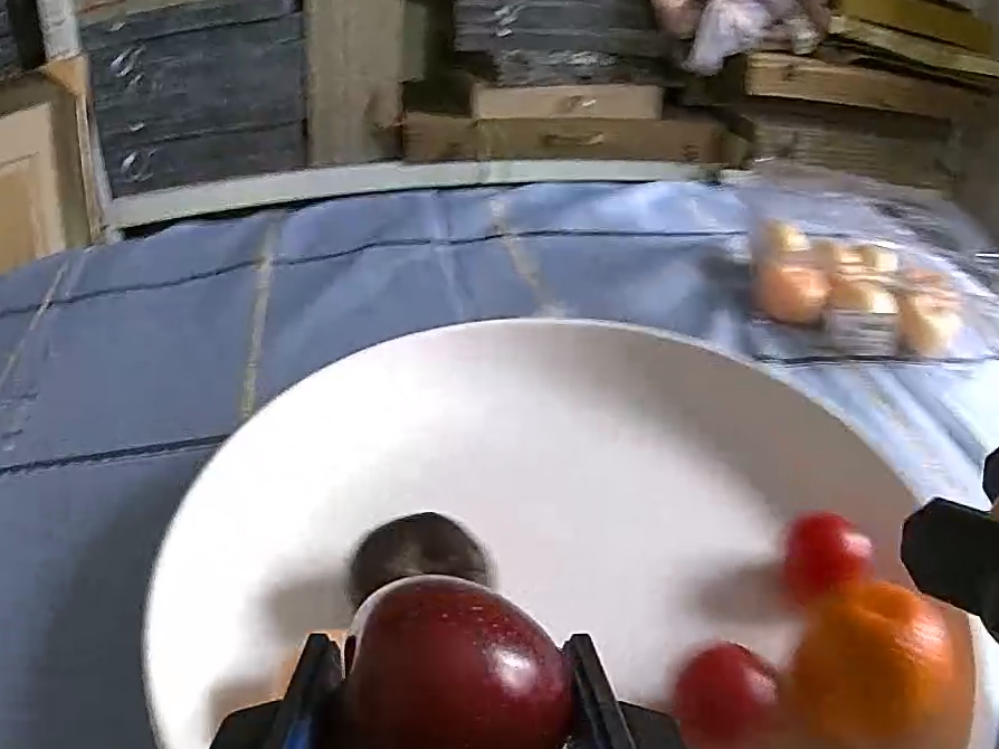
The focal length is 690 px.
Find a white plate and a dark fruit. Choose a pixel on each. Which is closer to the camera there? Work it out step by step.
White plate: pixel (630, 471), depth ≈ 25.9 cm
Dark fruit: pixel (450, 713), depth ≈ 9.4 cm
Depths: 9.4 < 25.9
Closer: dark fruit
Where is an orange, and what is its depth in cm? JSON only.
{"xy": [873, 667], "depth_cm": 14.8}
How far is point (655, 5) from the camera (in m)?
0.955
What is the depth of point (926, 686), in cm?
14.7
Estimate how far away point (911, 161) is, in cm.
113.0
